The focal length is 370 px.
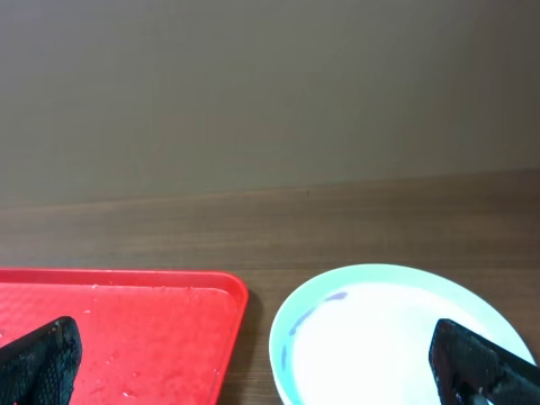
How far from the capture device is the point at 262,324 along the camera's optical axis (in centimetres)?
35.0

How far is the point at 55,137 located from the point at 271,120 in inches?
14.88

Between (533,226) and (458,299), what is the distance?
0.670 ft

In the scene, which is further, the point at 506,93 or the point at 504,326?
the point at 506,93

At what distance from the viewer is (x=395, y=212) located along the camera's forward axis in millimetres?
516

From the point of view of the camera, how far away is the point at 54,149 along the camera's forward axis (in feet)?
2.06

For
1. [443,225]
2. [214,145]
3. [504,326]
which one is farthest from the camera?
[214,145]

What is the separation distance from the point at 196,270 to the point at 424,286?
25.3cm

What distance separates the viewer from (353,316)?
0.33 meters

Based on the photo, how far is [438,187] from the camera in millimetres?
569

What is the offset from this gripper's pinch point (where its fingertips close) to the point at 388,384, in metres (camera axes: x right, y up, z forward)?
(0.092, -0.100, 0.178)

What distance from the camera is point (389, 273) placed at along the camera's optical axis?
0.35m

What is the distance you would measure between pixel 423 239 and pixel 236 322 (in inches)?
9.91

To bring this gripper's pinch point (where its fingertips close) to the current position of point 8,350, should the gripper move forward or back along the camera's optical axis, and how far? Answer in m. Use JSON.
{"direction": "back", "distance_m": 0.025}

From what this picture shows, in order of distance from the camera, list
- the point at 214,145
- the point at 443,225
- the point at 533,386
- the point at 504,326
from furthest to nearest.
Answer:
the point at 214,145 > the point at 443,225 > the point at 504,326 > the point at 533,386

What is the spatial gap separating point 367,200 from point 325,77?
0.640 ft

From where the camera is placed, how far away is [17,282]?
45.2 cm

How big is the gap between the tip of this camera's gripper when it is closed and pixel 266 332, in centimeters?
26.1

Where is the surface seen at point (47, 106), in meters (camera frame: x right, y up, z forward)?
(-0.372, 0.161, 0.592)

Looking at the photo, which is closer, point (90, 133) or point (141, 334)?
point (141, 334)

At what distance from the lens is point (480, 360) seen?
7.6 centimetres

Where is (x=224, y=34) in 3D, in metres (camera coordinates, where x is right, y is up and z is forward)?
(-0.066, 0.245, 0.526)

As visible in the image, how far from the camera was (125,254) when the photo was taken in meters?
0.49

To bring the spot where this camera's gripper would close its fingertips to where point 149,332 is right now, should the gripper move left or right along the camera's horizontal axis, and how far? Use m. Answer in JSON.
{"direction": "left", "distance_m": 0.115}

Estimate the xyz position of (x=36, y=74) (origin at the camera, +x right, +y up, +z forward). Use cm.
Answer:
(-37.7, 20.7, 57.0)

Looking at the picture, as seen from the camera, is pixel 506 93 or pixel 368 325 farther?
pixel 506 93

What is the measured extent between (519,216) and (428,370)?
0.29m
